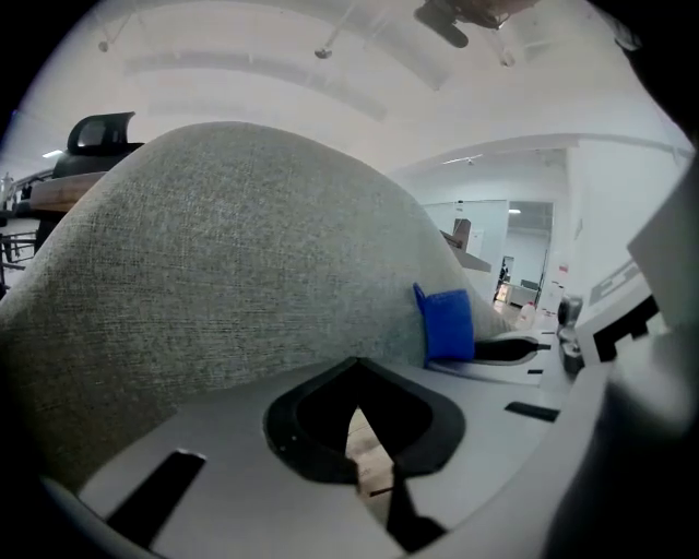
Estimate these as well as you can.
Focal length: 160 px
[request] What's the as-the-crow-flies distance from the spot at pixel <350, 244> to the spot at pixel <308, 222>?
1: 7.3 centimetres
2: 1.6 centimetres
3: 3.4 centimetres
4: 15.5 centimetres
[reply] 3
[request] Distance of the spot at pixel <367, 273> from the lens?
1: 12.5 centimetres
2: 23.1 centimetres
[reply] 1
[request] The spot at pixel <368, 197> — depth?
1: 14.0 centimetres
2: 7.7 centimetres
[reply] 1
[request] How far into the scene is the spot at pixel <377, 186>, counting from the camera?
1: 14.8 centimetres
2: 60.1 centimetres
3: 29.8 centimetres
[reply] 1
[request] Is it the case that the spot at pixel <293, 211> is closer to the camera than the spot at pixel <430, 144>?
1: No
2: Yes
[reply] 2
